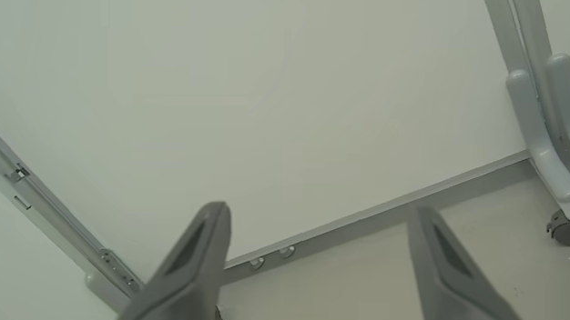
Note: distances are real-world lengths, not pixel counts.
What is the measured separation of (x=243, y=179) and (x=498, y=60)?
525 millimetres

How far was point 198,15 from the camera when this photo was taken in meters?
0.774

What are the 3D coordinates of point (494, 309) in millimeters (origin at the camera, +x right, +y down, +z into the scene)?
(38, 27, 78)

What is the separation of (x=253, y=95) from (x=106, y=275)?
1.733ft

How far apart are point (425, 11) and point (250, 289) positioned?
71.0cm

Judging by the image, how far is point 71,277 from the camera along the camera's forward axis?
3.024 feet

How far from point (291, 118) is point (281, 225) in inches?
10.13

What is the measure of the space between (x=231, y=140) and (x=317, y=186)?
7.77 inches

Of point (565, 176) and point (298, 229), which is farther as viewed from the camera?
point (298, 229)

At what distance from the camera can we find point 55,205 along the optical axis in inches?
39.40

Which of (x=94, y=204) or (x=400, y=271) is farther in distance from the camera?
(x=94, y=204)

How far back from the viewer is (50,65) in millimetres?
852

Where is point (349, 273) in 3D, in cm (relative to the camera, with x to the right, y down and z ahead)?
(13.4, 23.6, 91.4)

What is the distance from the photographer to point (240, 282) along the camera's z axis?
1.097 m

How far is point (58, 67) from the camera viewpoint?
0.852 metres

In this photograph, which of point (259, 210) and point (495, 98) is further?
point (259, 210)

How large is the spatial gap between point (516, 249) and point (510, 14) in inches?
15.33

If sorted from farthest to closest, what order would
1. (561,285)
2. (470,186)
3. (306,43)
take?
(470,186)
(306,43)
(561,285)

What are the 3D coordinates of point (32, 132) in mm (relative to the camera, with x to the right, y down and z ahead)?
(-519, -56, 934)

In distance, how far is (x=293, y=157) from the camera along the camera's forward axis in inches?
34.92

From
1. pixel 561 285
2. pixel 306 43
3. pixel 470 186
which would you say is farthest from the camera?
pixel 470 186

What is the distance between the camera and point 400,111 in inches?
31.93

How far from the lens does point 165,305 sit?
0.266 feet
